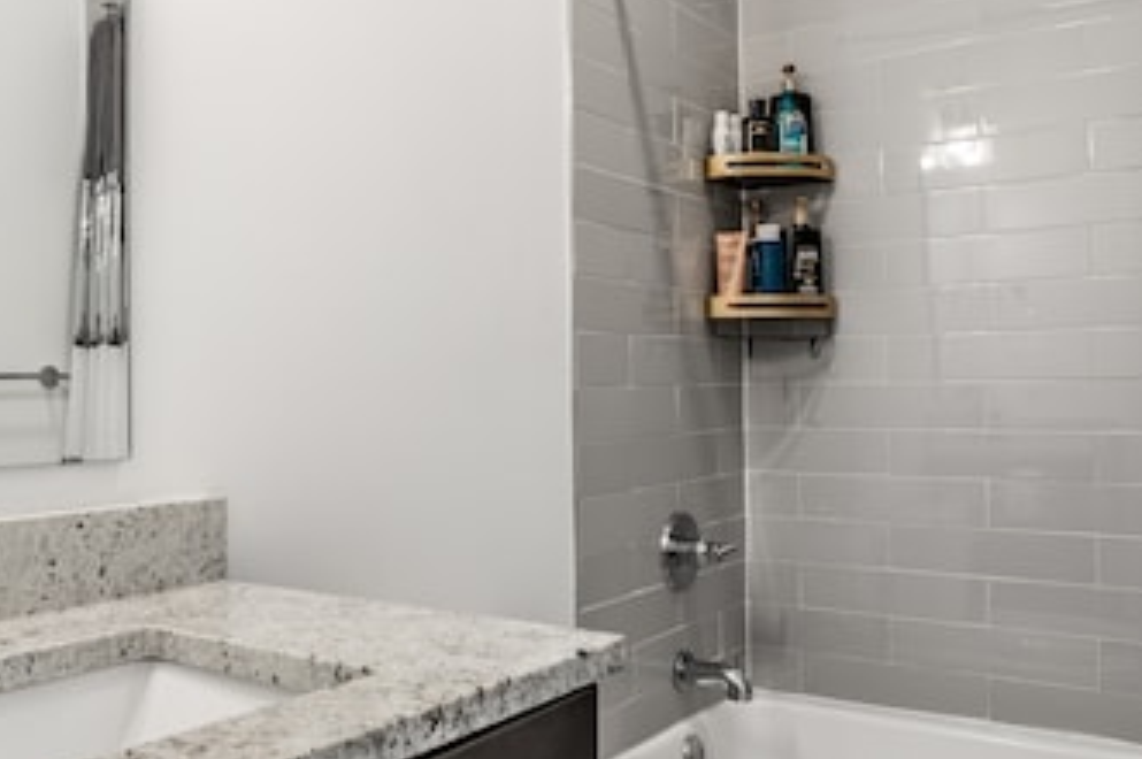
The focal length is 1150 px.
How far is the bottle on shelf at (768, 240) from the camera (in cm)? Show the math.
Endpoints: (765, 199), (765, 294)
Real size: about 19.9 cm
Size in pixels = 294 - 199 = 95 px
Distance = focal length * real size / size in pixels = 1150 * 19.9 / 95 = 240.9 cm
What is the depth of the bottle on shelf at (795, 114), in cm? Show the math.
Endpoints: (791, 62), (793, 155)
Real size: about 19.8 cm
Size in pixels = sqrt((793 - 791)^2 + (155 - 62)^2) = 93 px
Distance = focal length * real size / size in pixels = 1150 * 19.8 / 93 = 244.8 cm
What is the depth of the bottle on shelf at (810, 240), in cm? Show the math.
Endpoints: (805, 198), (809, 296)
Real size: about 20.8 cm
Size in pixels = sqrt((809 - 805)^2 + (296 - 198)^2) = 98 px
Distance = focal length * real size / size in pixels = 1150 * 20.8 / 98 = 244.1 cm
